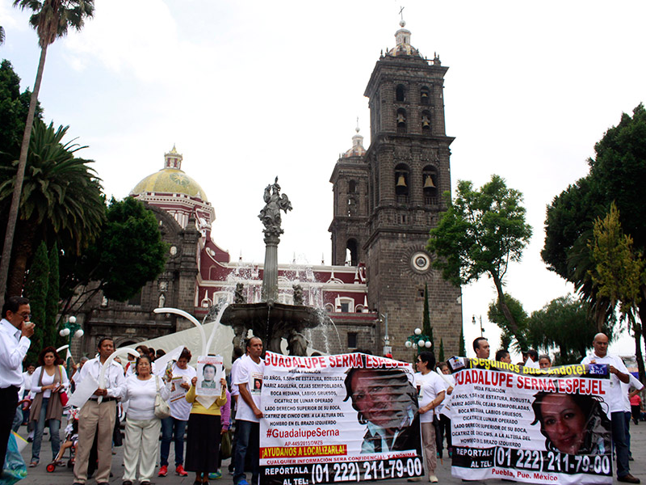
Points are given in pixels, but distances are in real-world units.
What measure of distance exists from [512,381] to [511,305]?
53.8m

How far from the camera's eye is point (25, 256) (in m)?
20.8

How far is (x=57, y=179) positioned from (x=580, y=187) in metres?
24.4

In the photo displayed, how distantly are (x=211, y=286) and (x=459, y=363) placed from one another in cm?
3738

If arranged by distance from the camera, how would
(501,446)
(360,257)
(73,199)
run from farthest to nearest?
(360,257) > (73,199) > (501,446)

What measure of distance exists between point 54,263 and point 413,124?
88.4 ft

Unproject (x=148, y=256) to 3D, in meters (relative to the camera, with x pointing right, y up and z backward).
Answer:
(-9.03, -0.73, -29.14)

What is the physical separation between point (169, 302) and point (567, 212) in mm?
26001

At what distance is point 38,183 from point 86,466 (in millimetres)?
15942

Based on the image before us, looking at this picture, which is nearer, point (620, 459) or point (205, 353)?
point (620, 459)

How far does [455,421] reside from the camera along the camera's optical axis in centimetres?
696

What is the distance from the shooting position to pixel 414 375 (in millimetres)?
7318

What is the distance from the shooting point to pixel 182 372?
7.45m

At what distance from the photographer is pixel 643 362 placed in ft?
91.1

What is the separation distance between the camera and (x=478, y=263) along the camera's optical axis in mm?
27417

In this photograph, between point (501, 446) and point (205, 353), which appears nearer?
point (501, 446)

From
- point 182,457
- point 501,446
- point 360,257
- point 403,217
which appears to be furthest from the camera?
point 360,257

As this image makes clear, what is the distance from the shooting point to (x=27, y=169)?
2007cm

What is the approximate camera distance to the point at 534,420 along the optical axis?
677cm

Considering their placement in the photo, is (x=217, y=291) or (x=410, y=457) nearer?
(x=410, y=457)

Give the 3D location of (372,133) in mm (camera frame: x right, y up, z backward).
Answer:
(3831, 8360, -43102)

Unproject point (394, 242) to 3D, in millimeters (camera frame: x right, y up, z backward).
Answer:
(4898, -27, -38304)

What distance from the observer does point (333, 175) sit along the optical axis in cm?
5777
